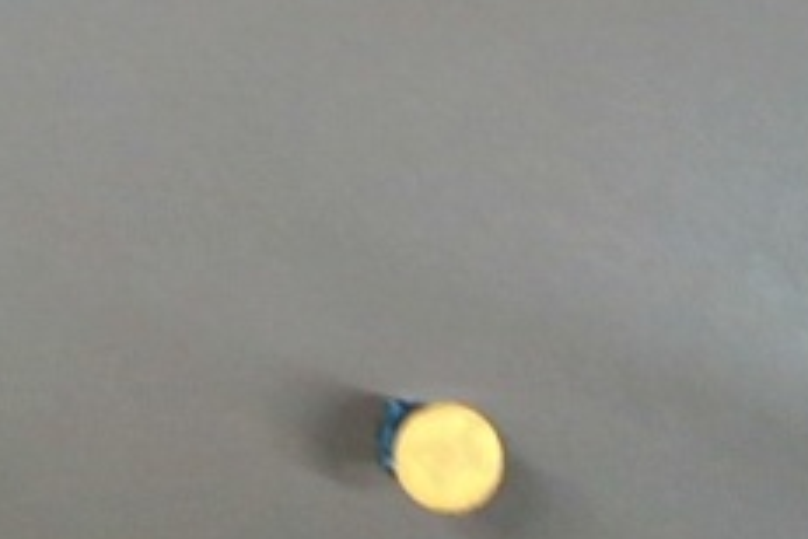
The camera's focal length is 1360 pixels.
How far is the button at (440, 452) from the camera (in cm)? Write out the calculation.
Real size ≈ 4.0 cm
Edges: (436, 512), (444, 400)
Size in the image = sqrt((444 - 436)^2 + (512 - 400)^2) = 112 px
Distance = focal length * real size / size in the image = 1360 * 4.0 / 112 = 48.6 cm
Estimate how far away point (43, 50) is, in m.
0.57
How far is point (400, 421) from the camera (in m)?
0.53
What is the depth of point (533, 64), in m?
0.57
